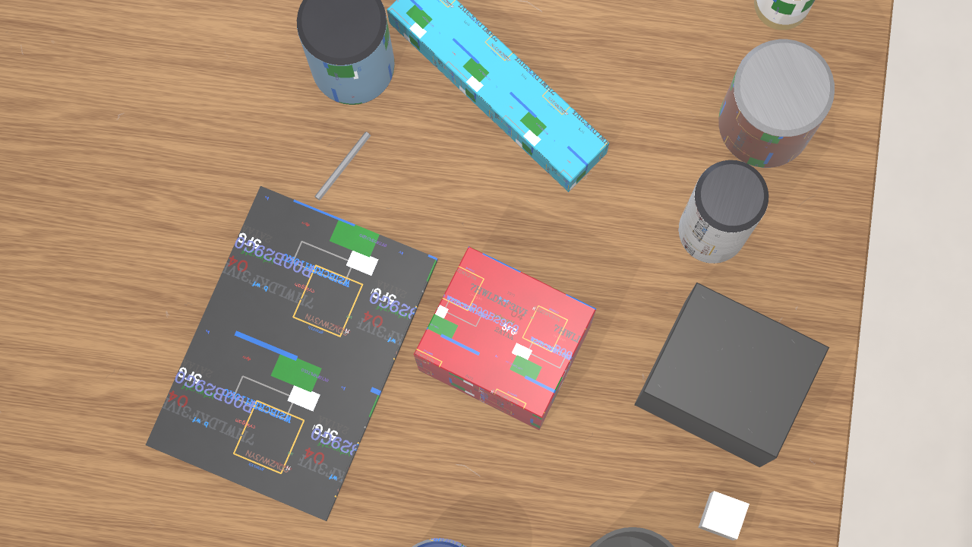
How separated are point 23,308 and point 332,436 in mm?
263

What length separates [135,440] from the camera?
4.917ft

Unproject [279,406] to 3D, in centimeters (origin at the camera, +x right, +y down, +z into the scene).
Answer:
(-15.8, 10.2, 149.2)

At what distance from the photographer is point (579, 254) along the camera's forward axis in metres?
1.521

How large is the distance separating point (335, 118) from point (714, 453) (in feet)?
1.297

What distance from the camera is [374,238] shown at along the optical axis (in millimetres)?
1514

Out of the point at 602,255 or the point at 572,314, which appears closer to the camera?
the point at 572,314

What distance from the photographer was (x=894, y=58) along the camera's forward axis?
251.8 centimetres

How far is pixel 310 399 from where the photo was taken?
149.3cm

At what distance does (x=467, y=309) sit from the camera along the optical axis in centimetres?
141.6

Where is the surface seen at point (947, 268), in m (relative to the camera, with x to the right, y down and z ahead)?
(0.584, -0.006, 2.471)

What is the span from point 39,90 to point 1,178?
7.6cm

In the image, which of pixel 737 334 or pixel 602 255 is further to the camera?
pixel 602 255

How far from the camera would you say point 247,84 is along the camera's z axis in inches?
60.88

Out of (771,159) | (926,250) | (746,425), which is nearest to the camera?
(746,425)

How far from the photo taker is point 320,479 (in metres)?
1.483

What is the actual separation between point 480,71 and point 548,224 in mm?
130

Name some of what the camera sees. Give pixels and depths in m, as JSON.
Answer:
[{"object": "box", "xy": [503, 337], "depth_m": 1.412}]
